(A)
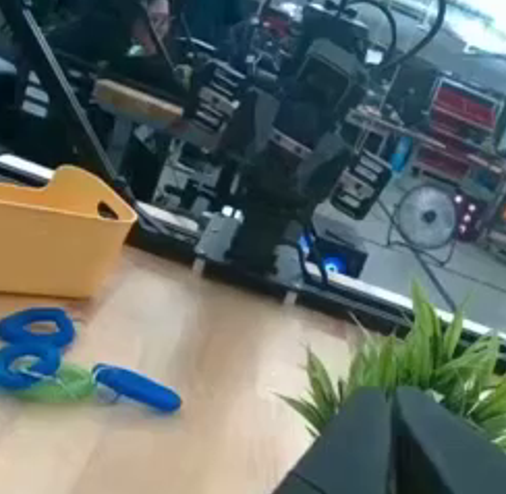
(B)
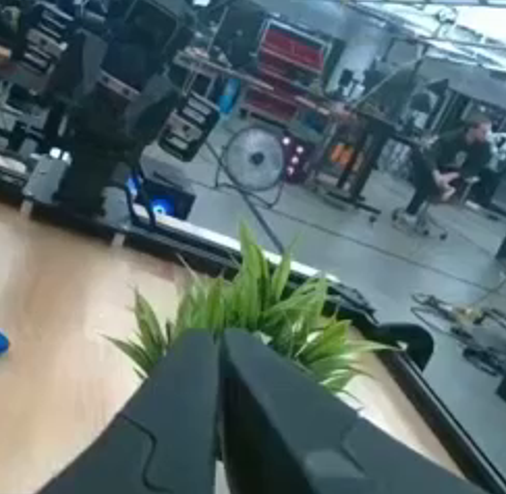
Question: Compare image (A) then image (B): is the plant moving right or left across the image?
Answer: left

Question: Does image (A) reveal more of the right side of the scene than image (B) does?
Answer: no

